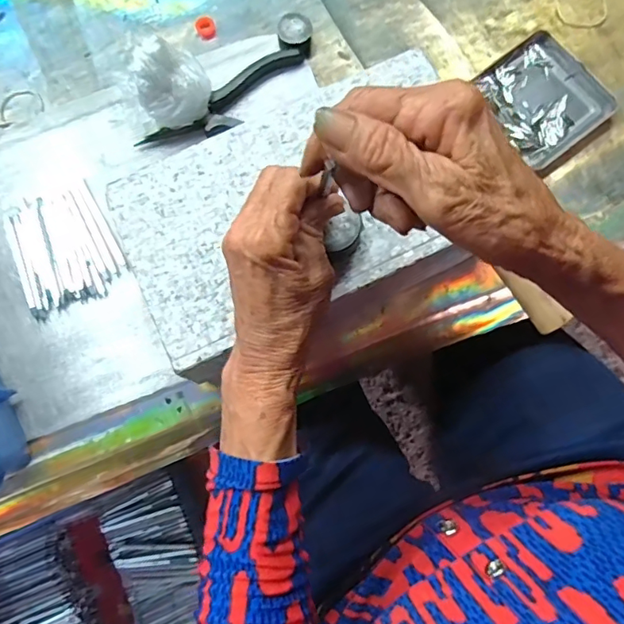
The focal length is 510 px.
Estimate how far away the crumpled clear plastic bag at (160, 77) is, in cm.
41.0
